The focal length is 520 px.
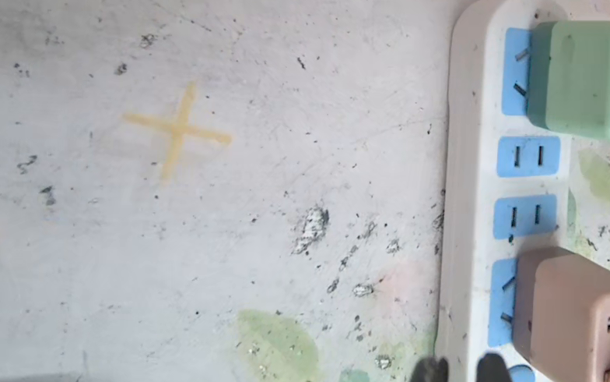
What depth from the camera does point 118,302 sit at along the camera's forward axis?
20.8 centimetres

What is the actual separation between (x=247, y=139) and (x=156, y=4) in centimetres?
5.2

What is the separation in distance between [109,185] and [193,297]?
0.05 metres

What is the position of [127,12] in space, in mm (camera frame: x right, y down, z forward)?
(-55, -56, 189)

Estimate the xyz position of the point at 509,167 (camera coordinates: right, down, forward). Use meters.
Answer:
(0.082, -0.008, 0.203)

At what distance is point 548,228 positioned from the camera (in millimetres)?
214

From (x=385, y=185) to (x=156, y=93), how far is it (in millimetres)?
90

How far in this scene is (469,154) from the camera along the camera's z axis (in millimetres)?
206

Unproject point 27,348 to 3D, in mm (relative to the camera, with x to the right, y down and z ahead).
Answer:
(-79, 42, 204)

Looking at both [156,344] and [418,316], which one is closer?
[156,344]

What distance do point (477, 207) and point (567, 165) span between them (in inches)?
1.91

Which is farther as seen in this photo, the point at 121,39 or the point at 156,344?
the point at 156,344

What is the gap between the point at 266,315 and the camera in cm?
22.2

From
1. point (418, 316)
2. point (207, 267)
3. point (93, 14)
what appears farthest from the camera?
point (418, 316)

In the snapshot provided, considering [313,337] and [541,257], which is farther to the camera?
[313,337]

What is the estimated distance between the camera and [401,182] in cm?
22.4

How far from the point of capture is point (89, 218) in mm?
200

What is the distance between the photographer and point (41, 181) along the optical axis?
0.638ft

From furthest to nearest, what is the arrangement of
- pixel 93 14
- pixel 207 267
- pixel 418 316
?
pixel 418 316 → pixel 207 267 → pixel 93 14

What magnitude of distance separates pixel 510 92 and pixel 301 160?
0.282 feet

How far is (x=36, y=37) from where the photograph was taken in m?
0.18

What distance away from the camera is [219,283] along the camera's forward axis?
0.705 feet
